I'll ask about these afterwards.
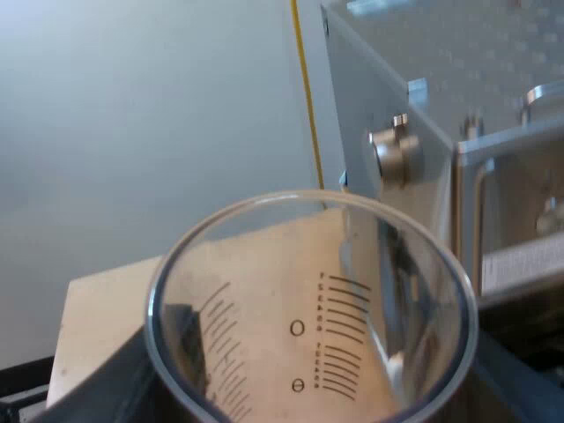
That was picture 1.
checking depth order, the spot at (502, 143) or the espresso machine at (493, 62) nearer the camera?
spot at (502, 143)

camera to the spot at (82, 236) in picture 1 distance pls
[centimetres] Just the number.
121.4

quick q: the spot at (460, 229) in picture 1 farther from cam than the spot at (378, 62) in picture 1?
no

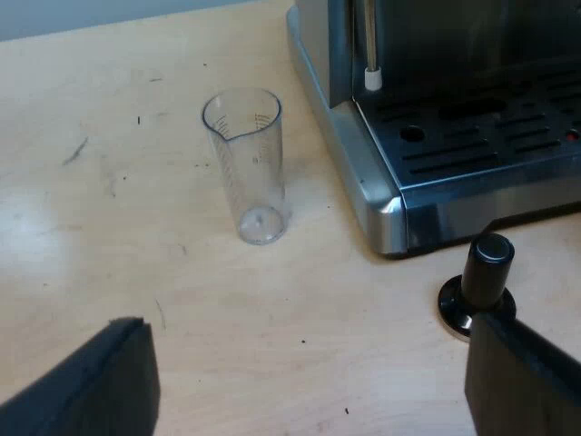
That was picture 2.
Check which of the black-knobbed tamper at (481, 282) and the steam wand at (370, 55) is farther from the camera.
steam wand

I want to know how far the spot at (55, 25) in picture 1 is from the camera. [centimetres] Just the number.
94.8

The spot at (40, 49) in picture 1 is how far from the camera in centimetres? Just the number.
96.7

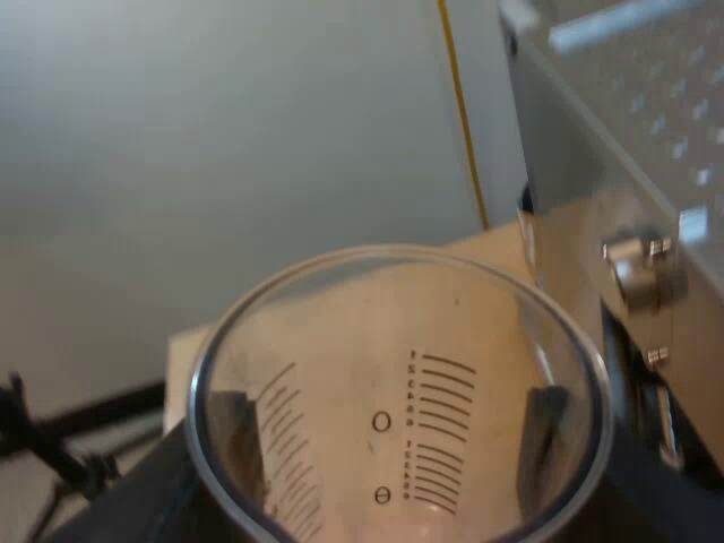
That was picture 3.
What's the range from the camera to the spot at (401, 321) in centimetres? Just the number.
11.1

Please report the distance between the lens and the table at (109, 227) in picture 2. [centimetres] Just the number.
44.9

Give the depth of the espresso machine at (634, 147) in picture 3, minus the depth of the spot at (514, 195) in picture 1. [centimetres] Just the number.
4.4

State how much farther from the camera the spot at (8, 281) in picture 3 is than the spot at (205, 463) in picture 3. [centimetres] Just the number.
108.5

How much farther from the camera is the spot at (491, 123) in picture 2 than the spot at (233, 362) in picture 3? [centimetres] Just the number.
31.8

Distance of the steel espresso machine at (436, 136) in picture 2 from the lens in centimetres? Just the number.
41.2

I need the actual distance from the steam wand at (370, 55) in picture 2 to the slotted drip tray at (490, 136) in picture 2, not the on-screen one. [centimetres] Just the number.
10.6

